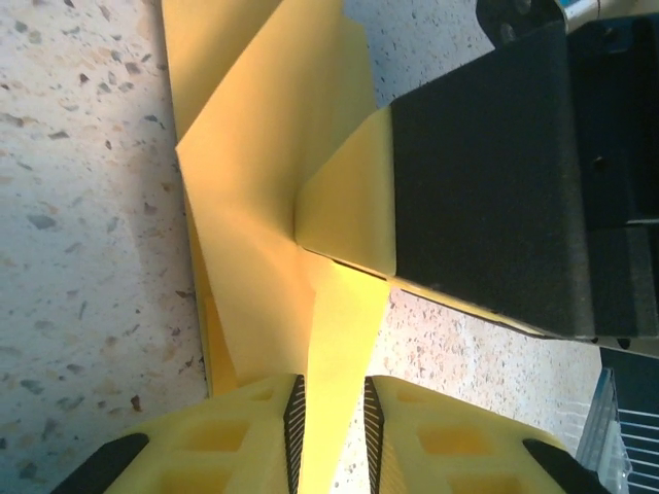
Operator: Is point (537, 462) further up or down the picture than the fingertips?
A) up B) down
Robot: B
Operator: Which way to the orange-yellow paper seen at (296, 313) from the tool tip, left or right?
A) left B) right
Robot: A
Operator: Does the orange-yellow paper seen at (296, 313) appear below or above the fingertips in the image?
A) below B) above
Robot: B
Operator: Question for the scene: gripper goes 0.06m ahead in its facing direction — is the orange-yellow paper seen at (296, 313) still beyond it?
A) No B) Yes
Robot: A
